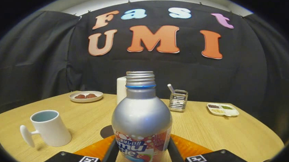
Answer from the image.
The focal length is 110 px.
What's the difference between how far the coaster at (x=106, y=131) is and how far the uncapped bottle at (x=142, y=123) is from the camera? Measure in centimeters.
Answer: about 18.4 cm
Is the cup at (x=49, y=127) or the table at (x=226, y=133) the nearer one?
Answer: the cup
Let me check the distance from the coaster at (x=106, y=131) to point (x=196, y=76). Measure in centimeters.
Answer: about 75.2 cm
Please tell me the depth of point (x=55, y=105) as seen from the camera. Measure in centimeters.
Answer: about 46.5 cm
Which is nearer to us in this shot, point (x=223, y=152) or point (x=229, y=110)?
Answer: point (x=223, y=152)
